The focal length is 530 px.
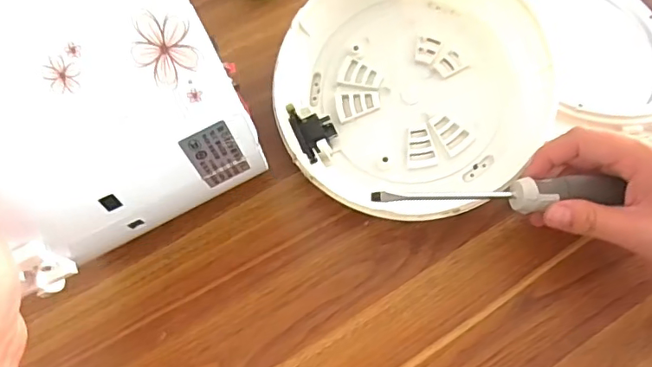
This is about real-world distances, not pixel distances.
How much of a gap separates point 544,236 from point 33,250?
33.1 cm

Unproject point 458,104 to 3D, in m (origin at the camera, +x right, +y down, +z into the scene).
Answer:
(0.103, -0.061, 0.405)

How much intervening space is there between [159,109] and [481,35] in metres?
0.276

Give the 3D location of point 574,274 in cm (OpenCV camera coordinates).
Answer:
(18.3, 6.7, 37.4)

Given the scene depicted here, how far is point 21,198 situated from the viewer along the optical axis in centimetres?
25.9

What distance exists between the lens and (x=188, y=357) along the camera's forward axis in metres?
0.361

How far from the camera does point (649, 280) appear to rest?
14.35 inches

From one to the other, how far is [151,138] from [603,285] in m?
0.323

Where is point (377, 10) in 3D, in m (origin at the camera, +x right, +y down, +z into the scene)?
(0.043, -0.140, 0.438)

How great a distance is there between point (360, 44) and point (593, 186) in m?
0.208

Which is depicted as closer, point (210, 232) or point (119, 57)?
point (119, 57)

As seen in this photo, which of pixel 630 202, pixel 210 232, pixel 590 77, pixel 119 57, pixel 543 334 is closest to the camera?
pixel 119 57

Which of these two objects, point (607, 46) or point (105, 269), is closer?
point (105, 269)

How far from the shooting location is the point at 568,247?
1.249ft

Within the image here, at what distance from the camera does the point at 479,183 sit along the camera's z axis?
396 mm

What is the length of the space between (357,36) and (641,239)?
0.843 ft

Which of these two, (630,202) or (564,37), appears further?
(564,37)

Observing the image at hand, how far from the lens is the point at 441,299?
370 millimetres

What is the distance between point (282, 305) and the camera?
0.372 metres

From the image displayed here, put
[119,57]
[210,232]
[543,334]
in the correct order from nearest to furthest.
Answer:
[119,57] < [543,334] < [210,232]

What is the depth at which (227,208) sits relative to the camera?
40.6cm

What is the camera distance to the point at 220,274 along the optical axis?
38.2cm

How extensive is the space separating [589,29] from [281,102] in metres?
0.288
